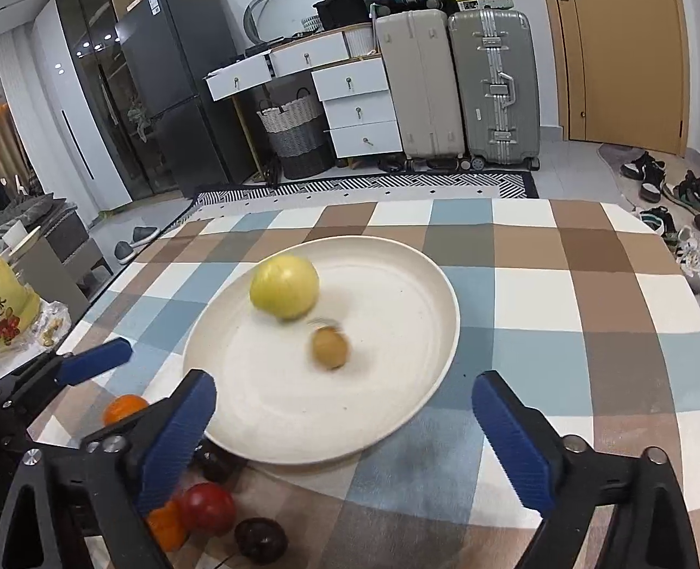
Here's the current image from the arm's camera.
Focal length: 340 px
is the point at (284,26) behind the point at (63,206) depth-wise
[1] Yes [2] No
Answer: 1
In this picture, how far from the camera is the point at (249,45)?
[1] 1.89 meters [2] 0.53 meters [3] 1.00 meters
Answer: 1
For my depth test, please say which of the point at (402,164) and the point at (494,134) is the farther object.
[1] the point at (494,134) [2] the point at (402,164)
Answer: 2
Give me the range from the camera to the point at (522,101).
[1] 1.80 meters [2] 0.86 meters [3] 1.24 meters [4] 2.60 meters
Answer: 3
